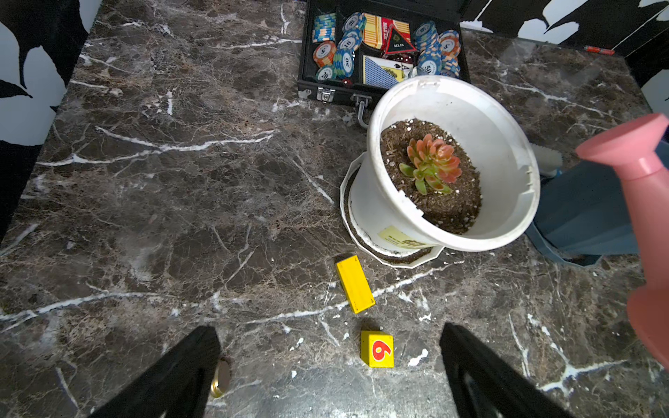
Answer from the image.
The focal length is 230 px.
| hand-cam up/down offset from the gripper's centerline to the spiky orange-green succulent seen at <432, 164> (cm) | up by 1.2 |
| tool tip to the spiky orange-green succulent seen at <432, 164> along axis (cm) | 16.9 |
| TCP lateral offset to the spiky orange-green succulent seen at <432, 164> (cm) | right by 10.7 |
